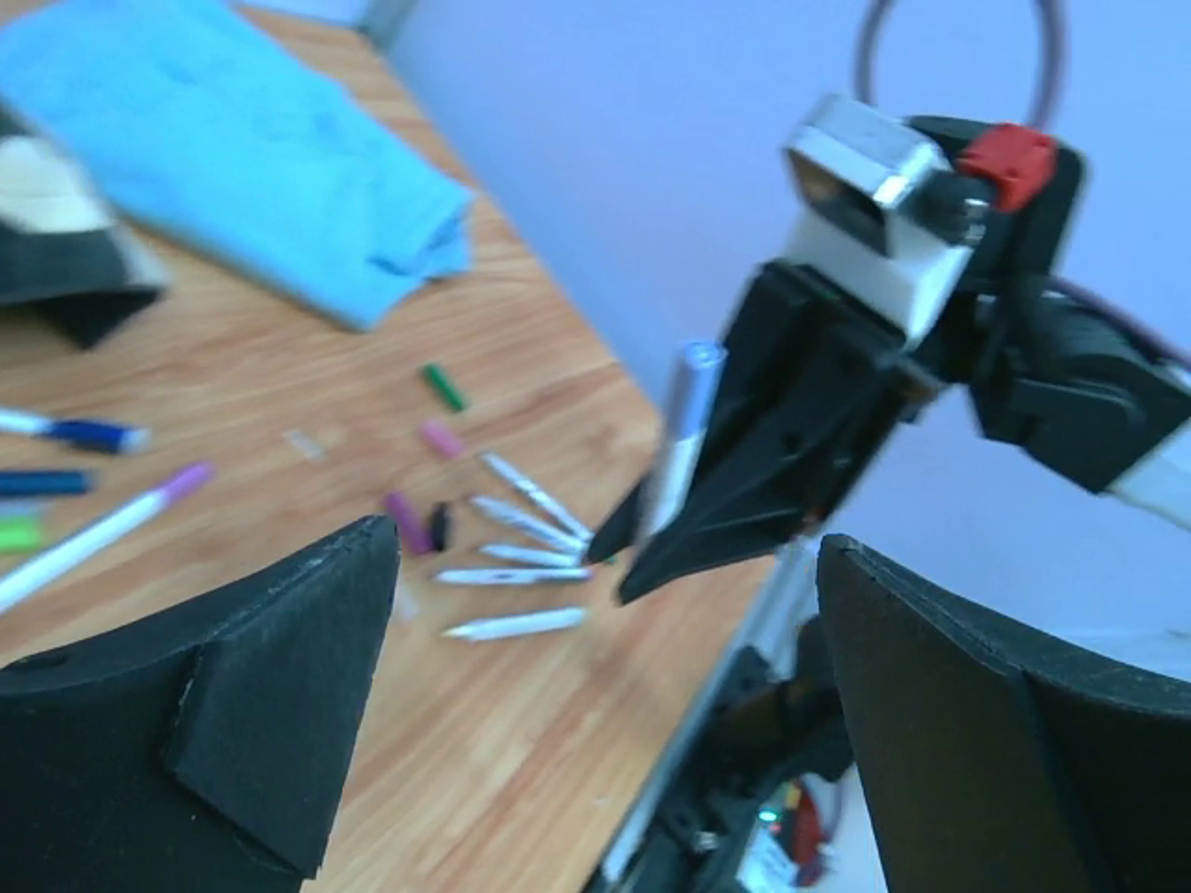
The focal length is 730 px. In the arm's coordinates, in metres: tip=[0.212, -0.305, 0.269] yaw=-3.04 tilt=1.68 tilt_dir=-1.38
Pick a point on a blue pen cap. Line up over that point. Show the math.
Blue pen cap: at (700, 358)
Spot straight below the gripper: (191, 870)
Gap right in the picture: about 0.020 m
Gap up in the picture: about 0.071 m
Picture right, in the arm's axes = (cos(yaw), sin(yaw)) = (cos(-3.04), sin(-3.04)) = (-0.995, -0.101)
Picture up, in the arm's axes = (-sin(yaw), cos(yaw)) = (0.101, -0.995)
Move = gap right * picture right + gap up * picture up = 0.020 * (-0.995, -0.101) + 0.071 * (0.101, -0.995) = (-0.013, -0.073) m
Target = tip + move = (0.212, -0.305) + (-0.013, -0.073) = (0.199, -0.378) m
Distance to move = sqrt((-0.013)^2 + (-0.073)^2) = 0.074 m
Lined up before the move (within 0.02 m)? 0.074 >= 0.02, so no
